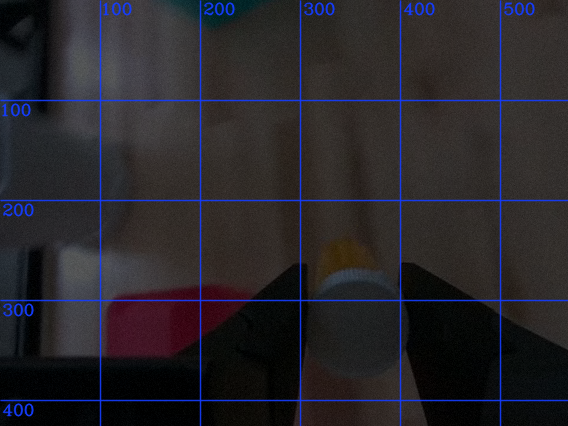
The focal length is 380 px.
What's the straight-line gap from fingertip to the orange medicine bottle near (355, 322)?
0.8 in
